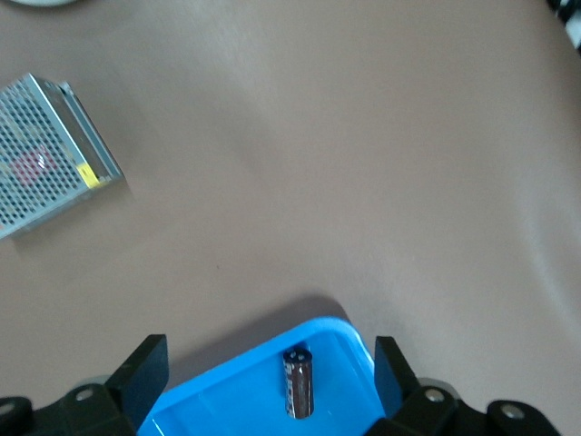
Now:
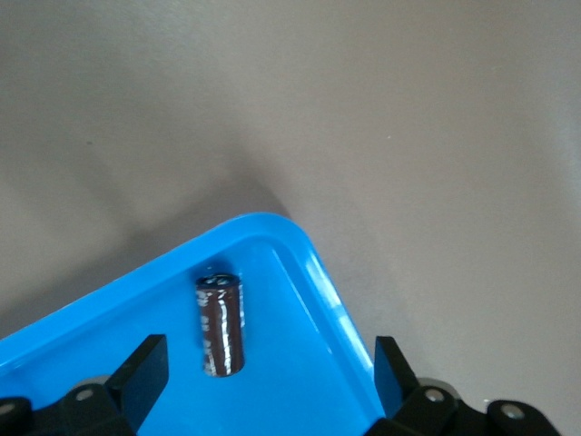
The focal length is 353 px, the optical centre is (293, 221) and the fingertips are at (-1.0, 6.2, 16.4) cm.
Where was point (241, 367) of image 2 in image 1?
[311, 412]
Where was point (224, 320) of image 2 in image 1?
[302, 383]
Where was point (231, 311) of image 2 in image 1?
[307, 377]
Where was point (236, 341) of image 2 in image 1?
[309, 396]
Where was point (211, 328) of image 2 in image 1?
[294, 387]
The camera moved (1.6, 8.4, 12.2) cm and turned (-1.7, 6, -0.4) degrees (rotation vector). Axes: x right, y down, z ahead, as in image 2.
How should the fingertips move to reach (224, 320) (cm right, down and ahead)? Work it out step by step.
In image 1: (302, 383)
Lens distortion: small
Corrected for the turn = (302, 383) rotated by (1.7, -6, 0.4) degrees = (264, 371)
Shift in y = 371 - 320 = 51 px
Pixels from centre = 371 - 221 = 150 px
Depth = (focal length · move down - pixels from centre · move ahead) / shift = (353 · 8.4 - 150 · 12.2) / 51 = (2965.2 - 1830) / 51 = 1135.2 / 51 = 22.3 cm
Right of the camera = (x - centre x) · depth / focal length = (224 - 293) · 22.3 / 353 = -4.4 cm
Down from the camera = (y - centre y) · depth / focal length = (320 - 221) · 22.3 / 353 = 6.3 cm
From the fingertips = (right, down, depth) - fingertips = (-4.4, 6.3, 22.3) - (-1.0, 6.2, 16.4) = (-3.4, 0.1, 5.9) cm
Between the fingers? no
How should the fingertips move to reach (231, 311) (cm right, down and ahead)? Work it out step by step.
In image 1: (307, 377)
Lens distortion: small
Corrected for the turn = (307, 377) rotated by (1.7, -6, 0.4) degrees = (269, 365)
Shift in y = 365 - 311 = 54 px
Pixels from centre = 365 - 221 = 144 px
Depth = (focal length · move down - pixels from centre · move ahead) / shift = (353 · 8.4 - 144 · 12.2) / 54 = (2965.2 - 1756.8) / 54 = 1208.4 / 54 = 22.4 cm
Right of the camera = (x - centre x) · depth / focal length = (231 - 293) · 22.4 / 353 = -3.9 cm
Down from the camera = (y - centre y) · depth / focal length = (311 - 221) · 22.4 / 353 = 5.7 cm
From the fingertips = (right, down, depth) - fingertips = (-3.9, 5.7, 22.4) - (-1.0, 6.2, 16.4) = (-2.9, -0.5, 6.0) cm
Between the fingers? no
